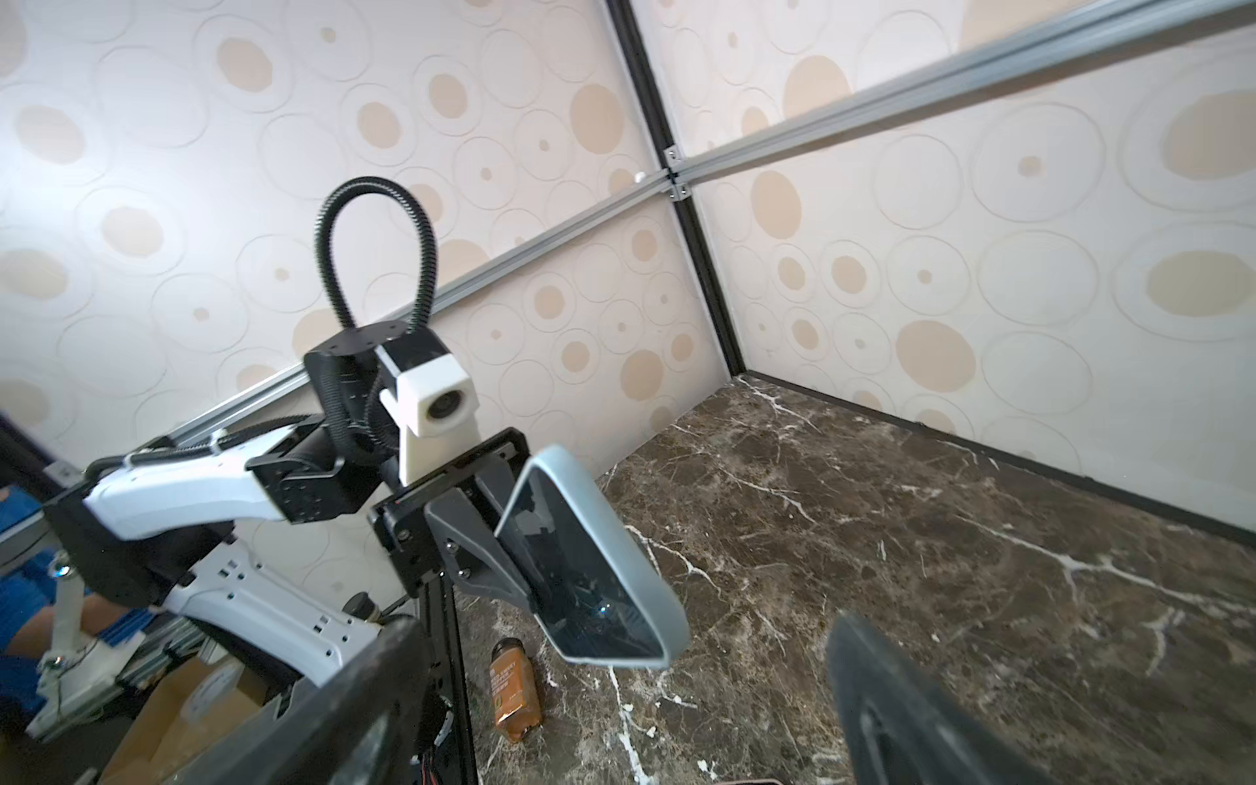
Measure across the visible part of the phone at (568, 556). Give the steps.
True size ≈ 7.4 cm
Edges: (516, 484), (648, 668)
Size in pixels = sqrt((648 - 516)^2 + (668 - 484)^2) = 226 px
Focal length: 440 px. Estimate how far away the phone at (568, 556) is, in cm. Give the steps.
Distance = focal length * true size / size in pixels = 440 * 7.4 / 226 = 14.4 cm
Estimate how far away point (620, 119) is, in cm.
81.8
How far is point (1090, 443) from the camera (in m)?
0.49
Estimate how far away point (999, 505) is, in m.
0.50
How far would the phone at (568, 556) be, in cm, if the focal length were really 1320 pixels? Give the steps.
Distance = focal length * true size / size in pixels = 1320 * 7.4 / 226 = 43.2 cm
